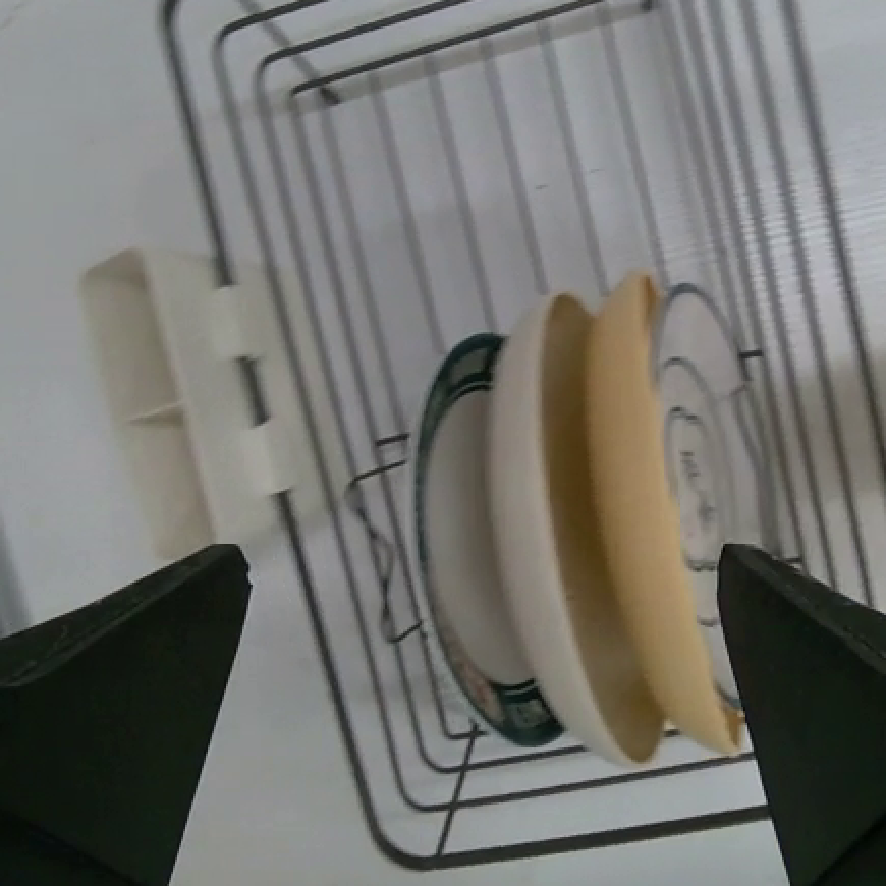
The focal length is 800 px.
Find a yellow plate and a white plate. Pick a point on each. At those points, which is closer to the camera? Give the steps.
Yellow plate: pixel (630, 467), depth ~ 24.9 cm
White plate: pixel (489, 667), depth ~ 29.9 cm
Comparison: 24.9 < 29.9
Closer to the camera: yellow plate
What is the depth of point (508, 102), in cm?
42.1
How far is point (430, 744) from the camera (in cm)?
46.6
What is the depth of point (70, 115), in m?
0.450
